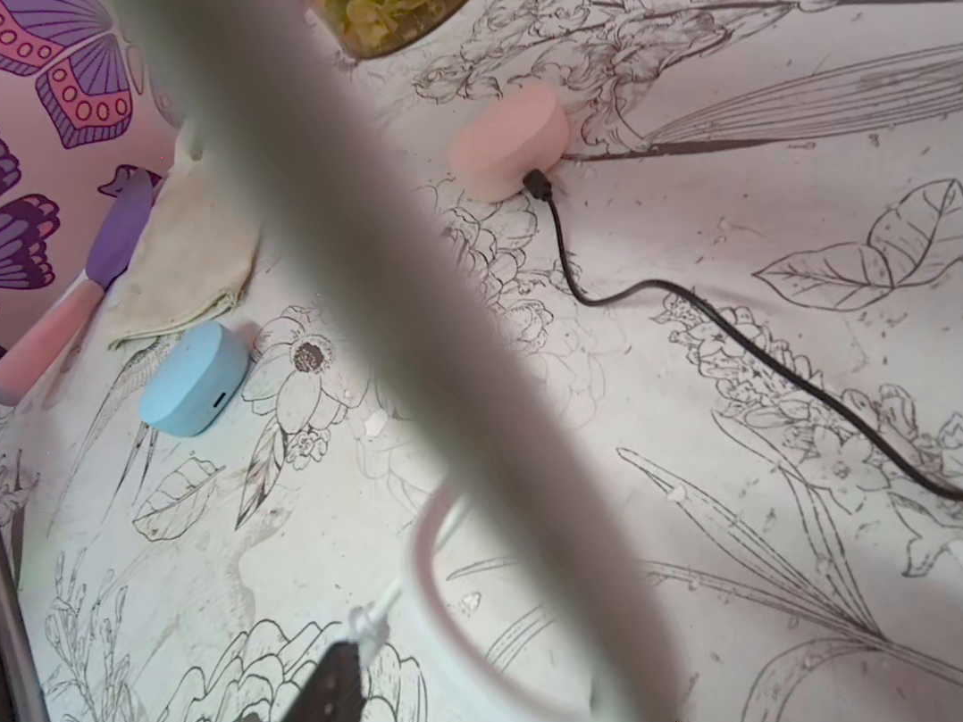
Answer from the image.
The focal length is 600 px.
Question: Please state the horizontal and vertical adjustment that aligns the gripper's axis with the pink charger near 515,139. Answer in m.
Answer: To center the pink charger near 515,139 on the tool axis, the gripper moves 0.017 metres to the right and 0.038 metres up.

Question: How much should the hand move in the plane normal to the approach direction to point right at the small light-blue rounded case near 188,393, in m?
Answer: It's 0.145 metres to the left and 0.072 metres down in the gripper's frame.

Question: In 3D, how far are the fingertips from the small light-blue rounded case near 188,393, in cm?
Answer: Something like 25.2 centimetres.

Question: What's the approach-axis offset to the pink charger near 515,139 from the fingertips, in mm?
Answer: Around 223 millimetres to go.

